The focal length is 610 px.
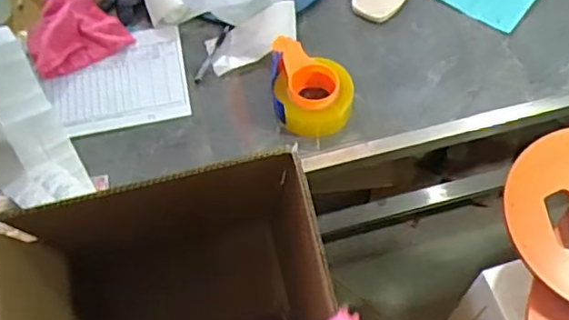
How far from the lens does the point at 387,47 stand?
1.088m

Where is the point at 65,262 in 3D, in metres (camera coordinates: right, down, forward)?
(-0.355, 0.166, 0.981)

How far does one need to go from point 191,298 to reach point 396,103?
0.624 metres

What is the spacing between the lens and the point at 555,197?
2.785ft

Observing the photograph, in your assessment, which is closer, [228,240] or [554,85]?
[554,85]

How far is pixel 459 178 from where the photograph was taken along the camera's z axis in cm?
137.6

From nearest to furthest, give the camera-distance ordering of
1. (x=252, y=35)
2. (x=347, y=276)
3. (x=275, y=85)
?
1. (x=275, y=85)
2. (x=252, y=35)
3. (x=347, y=276)

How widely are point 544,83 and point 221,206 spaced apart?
72.7 cm

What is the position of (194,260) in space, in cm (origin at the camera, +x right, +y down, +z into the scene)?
(-19.6, 22.0, 132.6)

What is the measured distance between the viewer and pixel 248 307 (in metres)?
1.434

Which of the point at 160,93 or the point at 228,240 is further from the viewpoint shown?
the point at 228,240

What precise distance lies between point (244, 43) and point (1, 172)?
1.576ft

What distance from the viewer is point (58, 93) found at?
1.090 metres

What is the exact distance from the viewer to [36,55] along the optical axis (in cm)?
108.4

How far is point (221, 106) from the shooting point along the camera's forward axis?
41.00 inches

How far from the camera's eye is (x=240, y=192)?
4.650ft

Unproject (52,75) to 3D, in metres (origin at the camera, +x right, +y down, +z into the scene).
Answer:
(-0.422, -0.155, 1.093)

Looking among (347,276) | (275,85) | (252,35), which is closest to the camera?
(275,85)

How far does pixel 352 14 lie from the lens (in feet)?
3.702

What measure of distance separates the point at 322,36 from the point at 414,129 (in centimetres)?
24.2

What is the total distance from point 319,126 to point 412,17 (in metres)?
0.300

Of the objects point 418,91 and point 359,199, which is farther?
point 359,199

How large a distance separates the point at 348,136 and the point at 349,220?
0.324m
